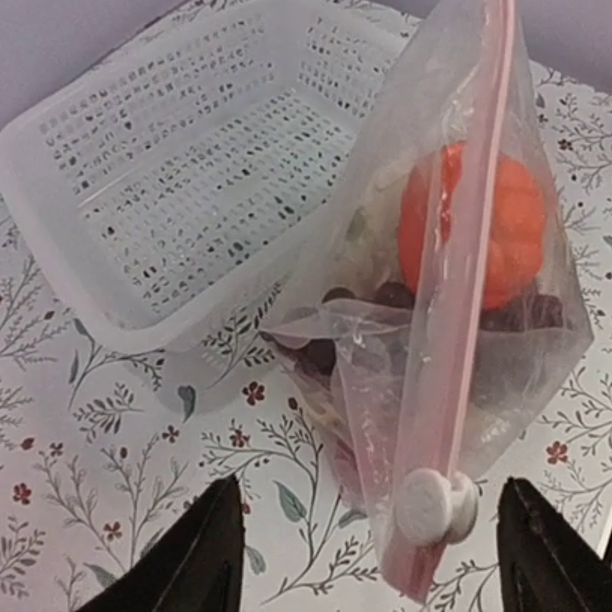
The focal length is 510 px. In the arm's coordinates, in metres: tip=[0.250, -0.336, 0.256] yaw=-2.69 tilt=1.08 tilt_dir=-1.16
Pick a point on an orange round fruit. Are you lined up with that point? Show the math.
Orange round fruit: at (522, 212)
Going straight down, the gripper lands at: (337, 549)
Offset right in the picture ≈ 0.069 m
Offset up in the picture ≈ 0.123 m
Picture right, in the arm's axes = (cos(yaw), sin(yaw)) = (cos(-2.69), sin(-2.69)) = (-0.900, -0.436)
Picture up, in the arm's axes = (-sin(yaw), cos(yaw)) = (0.436, -0.900)
Move = offset right × picture right + offset up × picture up = 0.069 × (-0.900, -0.436) + 0.123 × (0.436, -0.900) = (-0.008, -0.141) m
Goal = tip + move = (0.250, -0.336) + (-0.008, -0.141) = (0.242, -0.477) m
Distance to move = √((-0.008)² + (-0.141)²) = 0.141 m
Lined up (within 0.02 m)? 0.141 ≥ 0.02, so no
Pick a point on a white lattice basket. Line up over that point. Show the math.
White lattice basket: at (166, 184)
Going straight down, the gripper lands at: (337, 549)
Offset right in the picture ≈ -0.175 m
Offset up in the picture ≈ 0.302 m
Picture right, in the arm's axes = (cos(yaw), sin(yaw)) = (cos(-2.69), sin(-2.69)) = (-0.900, -0.436)
Picture up, in the arm's axes = (-sin(yaw), cos(yaw)) = (0.436, -0.900)
Move = offset right × picture right + offset up × picture up = -0.175 × (-0.900, -0.436) + 0.302 × (0.436, -0.900) = (0.289, -0.196) m
Goal = tip + move = (0.250, -0.336) + (0.289, -0.196) = (0.539, -0.532) m
Distance to move = √(0.289² + (-0.196)²) = 0.349 m
Lined up before the move (within 0.02 m)? 0.349 ≥ 0.02, so no
